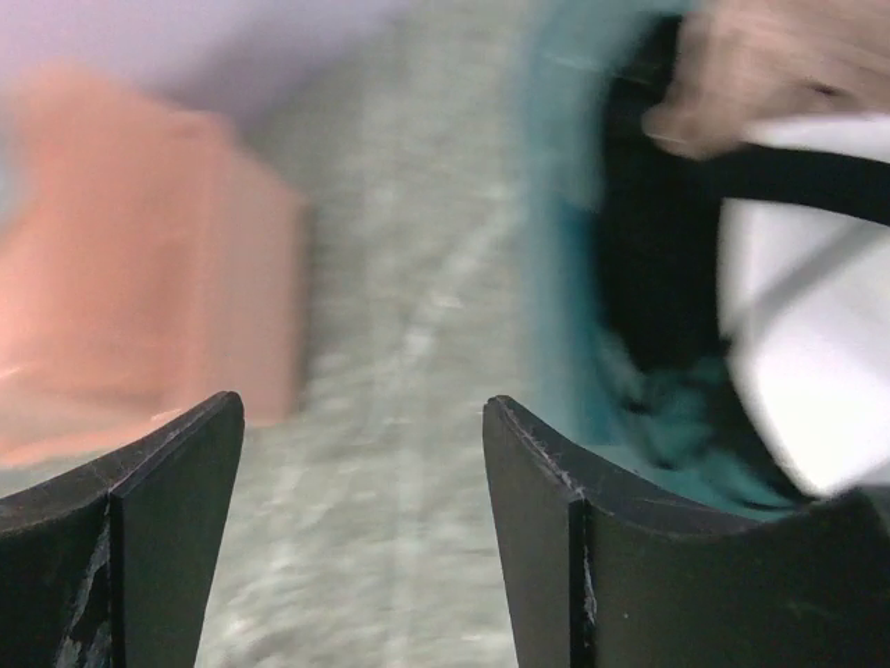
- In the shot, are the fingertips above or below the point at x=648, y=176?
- below
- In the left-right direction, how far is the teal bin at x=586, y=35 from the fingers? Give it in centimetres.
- 10.6 centimetres right
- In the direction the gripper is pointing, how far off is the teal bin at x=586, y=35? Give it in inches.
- 9.1 inches
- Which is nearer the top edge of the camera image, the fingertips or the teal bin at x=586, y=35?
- the teal bin at x=586, y=35
